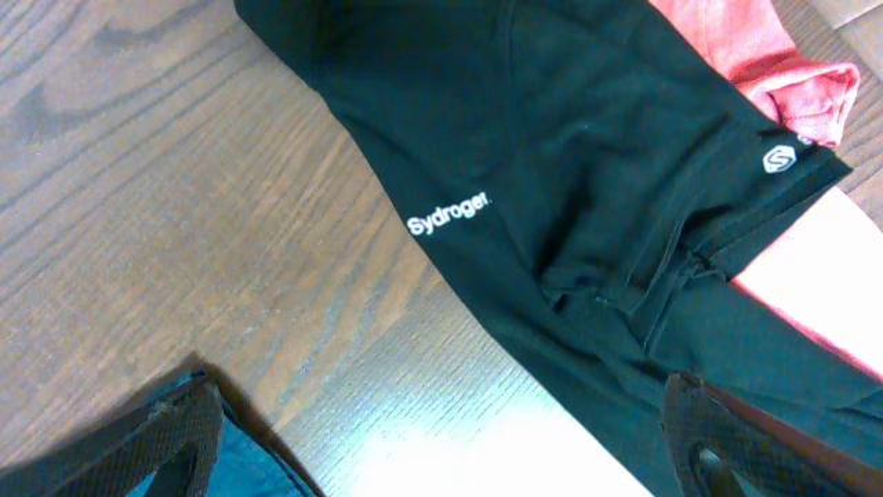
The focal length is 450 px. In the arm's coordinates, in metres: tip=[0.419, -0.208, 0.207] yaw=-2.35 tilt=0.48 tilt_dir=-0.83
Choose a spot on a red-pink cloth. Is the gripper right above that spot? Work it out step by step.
Red-pink cloth: pixel (802, 90)
Where the gripper would land: (430, 311)
Offset right in the image ~ 0.239 m
Offset up in the image ~ 0.148 m
Image right, in the arm's axes = (cos(yaw), sin(yaw)) = (cos(-2.35), sin(-2.35)) = (-0.703, -0.711)
Image up, in the arm's axes = (-sin(yaw), cos(yaw)) = (0.711, -0.703)
Move = offset right * image right + offset up * image up = 0.239 * (-0.703, -0.711) + 0.148 * (0.711, -0.703) = (-0.063, -0.274) m
Target = tip + move = (0.419, -0.208) + (-0.063, -0.274) = (0.356, -0.482) m
Length of the move = sqrt((-0.063)**2 + (-0.274)**2) = 0.281 m
Lined up (within 0.02 m)? 0.281 >= 0.02, so no
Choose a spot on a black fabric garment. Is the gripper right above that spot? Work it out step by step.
Black fabric garment: pixel (593, 180)
Where the gripper would land: (430, 311)
Offset right in the image ~ 0.105 m
Offset up in the image ~ 0.088 m
Image right, in the arm's axes = (cos(yaw), sin(yaw)) = (cos(-2.35), sin(-2.35)) = (-0.703, -0.711)
Image up, in the arm's axes = (-sin(yaw), cos(yaw)) = (0.711, -0.703)
Move = offset right * image right + offset up * image up = 0.105 * (-0.703, -0.711) + 0.088 * (0.711, -0.703) = (-0.011, -0.137) m
Target = tip + move = (0.419, -0.208) + (-0.011, -0.137) = (0.408, -0.345) m
Length of the move = sqrt((-0.011)**2 + (-0.137)**2) = 0.137 m
Lined up (within 0.02 m)? 0.137 >= 0.02, so no
